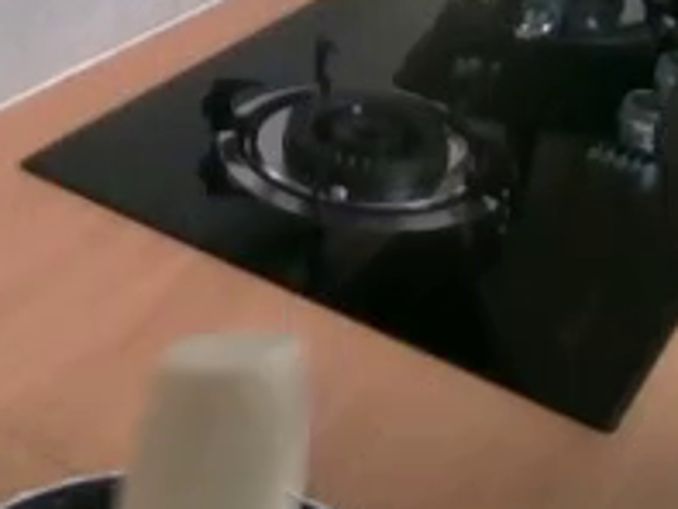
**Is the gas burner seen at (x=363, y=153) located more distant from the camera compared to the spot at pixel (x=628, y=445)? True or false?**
true

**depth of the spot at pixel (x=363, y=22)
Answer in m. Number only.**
1.159

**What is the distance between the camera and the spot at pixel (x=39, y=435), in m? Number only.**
0.605

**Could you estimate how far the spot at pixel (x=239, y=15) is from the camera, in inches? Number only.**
44.8

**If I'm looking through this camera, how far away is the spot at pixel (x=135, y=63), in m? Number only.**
1.021

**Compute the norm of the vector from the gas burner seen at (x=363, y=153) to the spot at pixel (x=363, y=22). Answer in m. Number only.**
0.338

